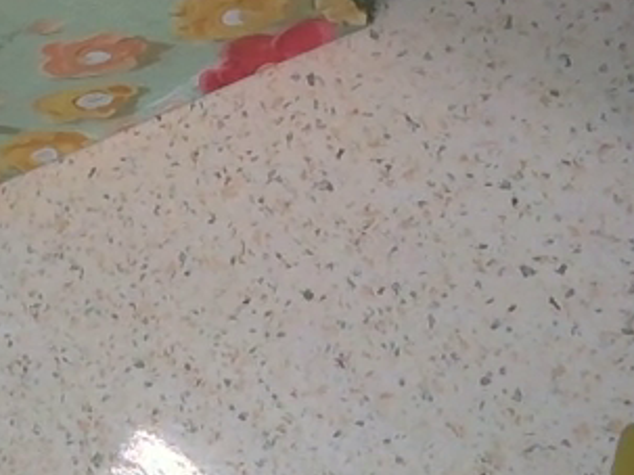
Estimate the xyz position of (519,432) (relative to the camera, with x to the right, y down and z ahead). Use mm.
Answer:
(58, 55, 245)

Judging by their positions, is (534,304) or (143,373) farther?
(143,373)

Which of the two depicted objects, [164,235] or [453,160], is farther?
[164,235]

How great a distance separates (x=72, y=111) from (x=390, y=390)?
143 millimetres

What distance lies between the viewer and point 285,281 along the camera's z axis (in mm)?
279

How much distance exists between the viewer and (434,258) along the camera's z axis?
0.855 feet

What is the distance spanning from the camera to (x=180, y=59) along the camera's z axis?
0.27 metres

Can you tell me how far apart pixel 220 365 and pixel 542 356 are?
10.7cm

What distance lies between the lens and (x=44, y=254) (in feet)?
1.05

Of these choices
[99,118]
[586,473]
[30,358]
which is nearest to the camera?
[586,473]

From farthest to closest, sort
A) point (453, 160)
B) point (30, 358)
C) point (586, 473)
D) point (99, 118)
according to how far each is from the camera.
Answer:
point (30, 358)
point (99, 118)
point (453, 160)
point (586, 473)

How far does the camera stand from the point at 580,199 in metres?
0.24

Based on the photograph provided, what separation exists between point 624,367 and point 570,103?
0.255 ft

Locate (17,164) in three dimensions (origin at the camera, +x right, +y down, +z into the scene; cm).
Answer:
(-11.9, -2.9, 31.8)

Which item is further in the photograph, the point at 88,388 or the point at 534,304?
the point at 88,388

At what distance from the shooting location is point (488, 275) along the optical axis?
25.3 cm

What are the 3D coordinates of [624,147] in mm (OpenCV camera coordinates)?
(89, -26, 242)

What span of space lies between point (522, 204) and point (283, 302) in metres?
0.08

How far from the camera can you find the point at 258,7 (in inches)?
9.62

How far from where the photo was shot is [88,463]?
11.88 inches

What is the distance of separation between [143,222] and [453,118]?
0.12m

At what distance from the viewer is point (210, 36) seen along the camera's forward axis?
254 mm
